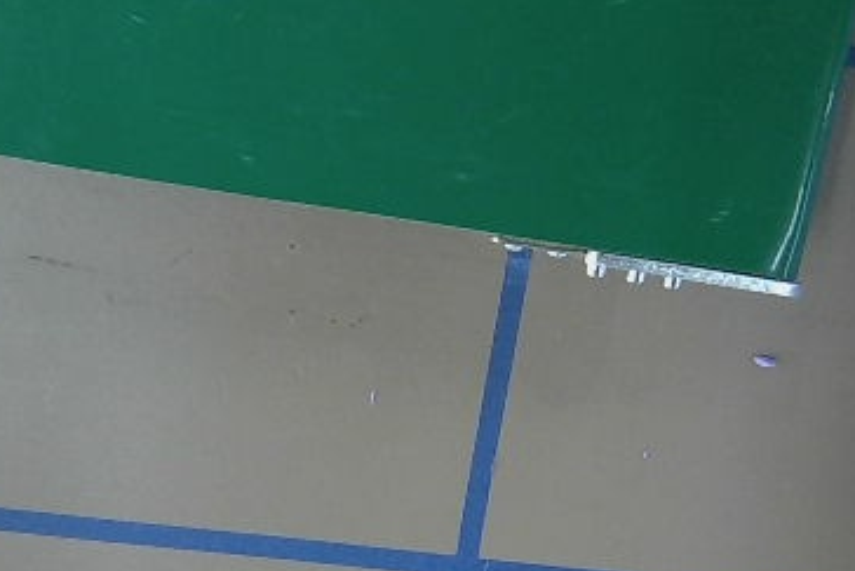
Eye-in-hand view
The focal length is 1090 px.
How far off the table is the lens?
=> 43.8 cm.
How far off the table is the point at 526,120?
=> 7.0 cm.
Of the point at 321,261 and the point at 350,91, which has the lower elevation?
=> The point at 321,261.
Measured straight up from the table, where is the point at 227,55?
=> 7.0 cm.
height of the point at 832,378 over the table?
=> 0.0 cm.
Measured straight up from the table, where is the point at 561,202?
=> 7.2 cm.
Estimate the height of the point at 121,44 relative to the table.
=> 7.0 cm.
